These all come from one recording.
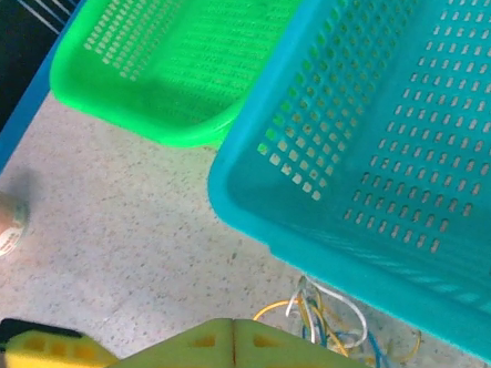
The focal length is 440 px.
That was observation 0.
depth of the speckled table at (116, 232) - 426 millimeters
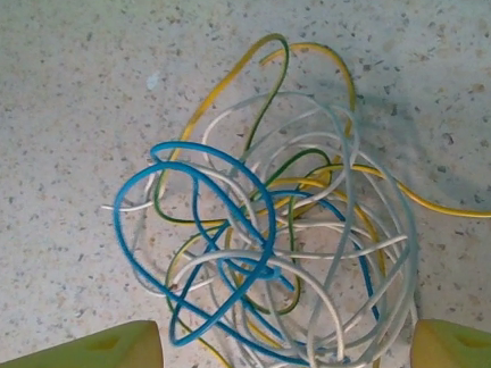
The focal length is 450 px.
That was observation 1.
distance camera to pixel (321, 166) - 168 millimeters
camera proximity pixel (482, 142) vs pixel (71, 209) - Pixel (482, 142)
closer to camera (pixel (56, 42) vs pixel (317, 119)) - Pixel (317, 119)
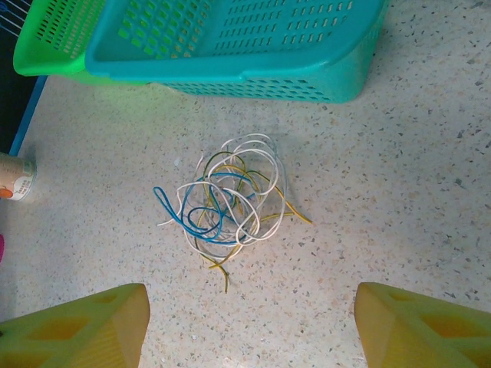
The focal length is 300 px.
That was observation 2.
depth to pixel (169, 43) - 320 millimeters
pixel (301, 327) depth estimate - 213 millimeters
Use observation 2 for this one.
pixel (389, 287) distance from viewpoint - 85 millimeters
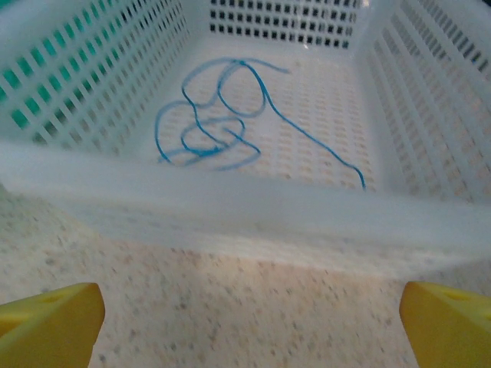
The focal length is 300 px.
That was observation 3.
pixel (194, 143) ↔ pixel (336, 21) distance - 229 millimeters
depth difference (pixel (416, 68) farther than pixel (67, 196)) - 158 millimeters
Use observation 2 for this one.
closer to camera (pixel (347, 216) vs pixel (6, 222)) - Pixel (347, 216)
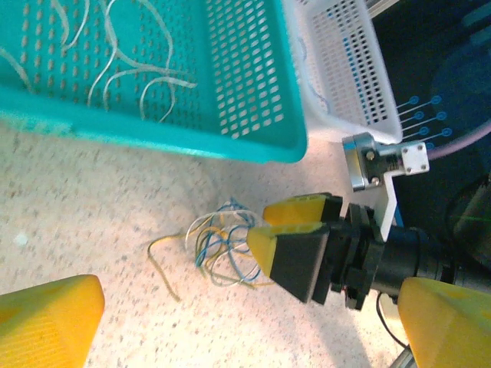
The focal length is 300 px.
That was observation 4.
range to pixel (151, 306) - 251 millimeters
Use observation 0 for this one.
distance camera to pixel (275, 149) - 282 millimeters
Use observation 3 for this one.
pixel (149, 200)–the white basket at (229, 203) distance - 21 millimeters
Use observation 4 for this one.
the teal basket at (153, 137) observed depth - 174 millimeters
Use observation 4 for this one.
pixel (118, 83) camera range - 282 millimeters
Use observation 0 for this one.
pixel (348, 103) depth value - 324 millimeters
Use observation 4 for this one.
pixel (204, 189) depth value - 321 millimeters
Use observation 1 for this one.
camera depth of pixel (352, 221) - 156 millimeters
